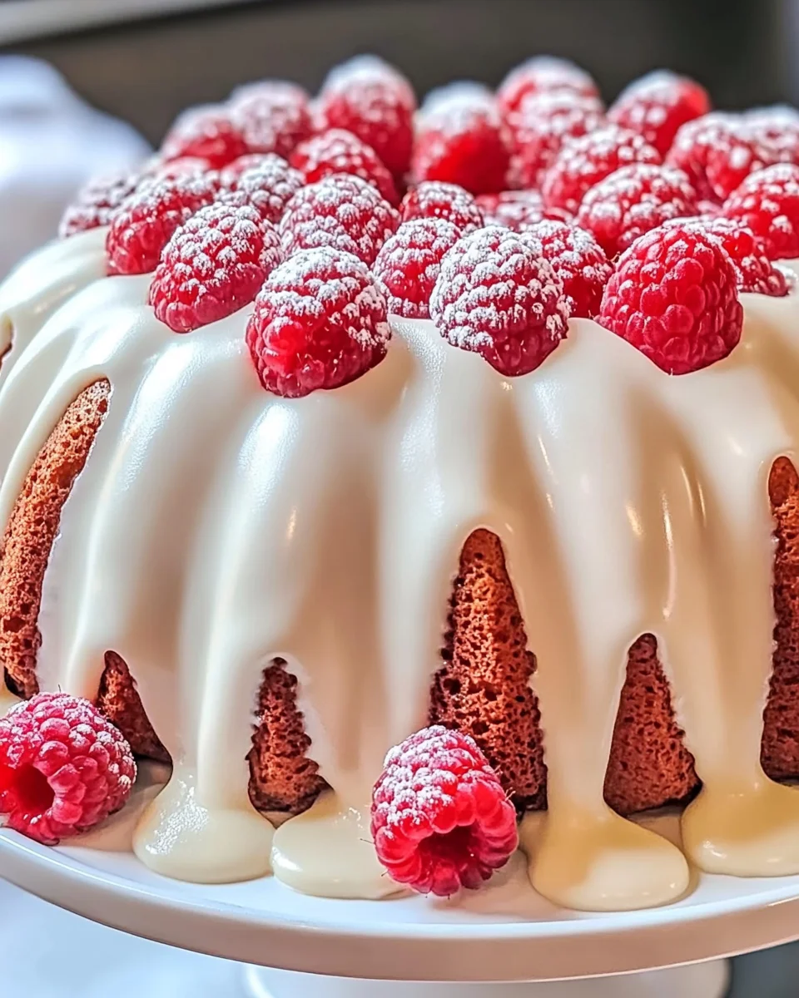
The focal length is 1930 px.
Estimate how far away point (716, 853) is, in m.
0.293
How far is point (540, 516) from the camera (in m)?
0.296
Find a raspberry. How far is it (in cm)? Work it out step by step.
Location: (441, 814)
Endpoints: (424, 728), (455, 890)
Apparent size = sqrt((455 - 424)**2 + (890 - 728)**2) = 165 px
True size ~ 2.4 cm
Distance = focal length * true size / apparent size = 1930 * 2.4 / 165 = 28.1 cm
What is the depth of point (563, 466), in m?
0.296
